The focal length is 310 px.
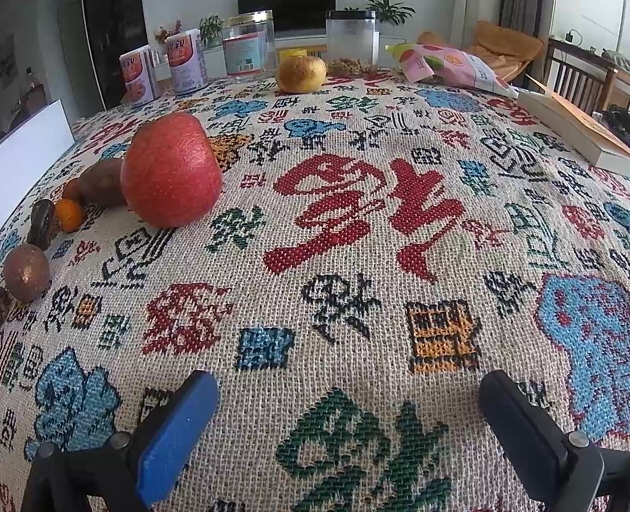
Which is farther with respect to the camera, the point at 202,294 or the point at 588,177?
the point at 588,177

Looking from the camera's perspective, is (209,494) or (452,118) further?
(452,118)

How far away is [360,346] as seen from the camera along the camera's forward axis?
0.389 feet

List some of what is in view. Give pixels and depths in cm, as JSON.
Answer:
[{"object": "apple", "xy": [171, 170], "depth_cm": 14.5}]

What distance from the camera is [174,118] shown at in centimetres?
15.1

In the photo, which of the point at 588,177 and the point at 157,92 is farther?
the point at 157,92

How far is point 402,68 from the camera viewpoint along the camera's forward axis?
39.4 cm

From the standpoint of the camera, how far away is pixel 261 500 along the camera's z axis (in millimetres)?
79

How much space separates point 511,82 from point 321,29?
1676 millimetres

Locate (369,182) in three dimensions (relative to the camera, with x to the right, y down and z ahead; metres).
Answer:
(0.035, -0.049, 0.200)

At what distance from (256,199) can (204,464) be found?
0.508ft

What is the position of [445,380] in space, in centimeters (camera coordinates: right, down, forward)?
(5.0, 4.7, 10.4)

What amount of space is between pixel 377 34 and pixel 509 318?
470 mm

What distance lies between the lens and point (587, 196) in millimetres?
187

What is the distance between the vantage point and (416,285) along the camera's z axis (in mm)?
139

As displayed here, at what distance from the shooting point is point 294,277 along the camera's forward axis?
0.148 m

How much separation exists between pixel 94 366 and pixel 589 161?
0.473 metres

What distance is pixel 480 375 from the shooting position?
0.102 m
